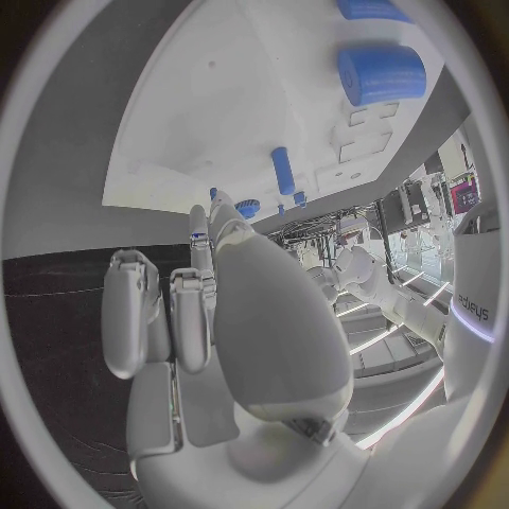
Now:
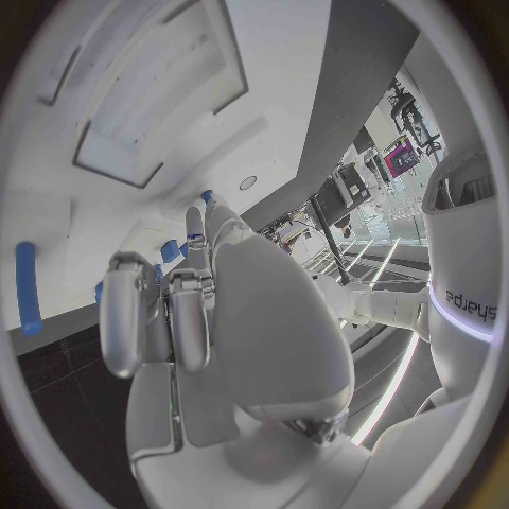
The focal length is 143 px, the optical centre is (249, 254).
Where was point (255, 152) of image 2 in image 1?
[365, 162]
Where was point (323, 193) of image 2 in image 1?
[387, 201]
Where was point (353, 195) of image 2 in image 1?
[414, 214]
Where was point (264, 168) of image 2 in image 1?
[364, 170]
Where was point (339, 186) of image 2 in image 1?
[403, 199]
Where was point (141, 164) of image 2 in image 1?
[345, 157]
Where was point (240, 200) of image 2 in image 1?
[343, 183]
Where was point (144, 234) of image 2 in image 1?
[299, 181]
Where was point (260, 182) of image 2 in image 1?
[357, 177]
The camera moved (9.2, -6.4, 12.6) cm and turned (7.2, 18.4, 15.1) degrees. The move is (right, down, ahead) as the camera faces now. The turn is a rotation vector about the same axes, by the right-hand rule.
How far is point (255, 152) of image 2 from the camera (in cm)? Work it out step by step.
Match in image 1: (365, 162)
Lens distortion: too large to triangulate
Depth by eye ≈ 12.0 cm
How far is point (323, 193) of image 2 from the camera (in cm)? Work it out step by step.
Match in image 1: (387, 201)
Lens distortion: too large to triangulate
Depth by eye ≈ 119.2 cm
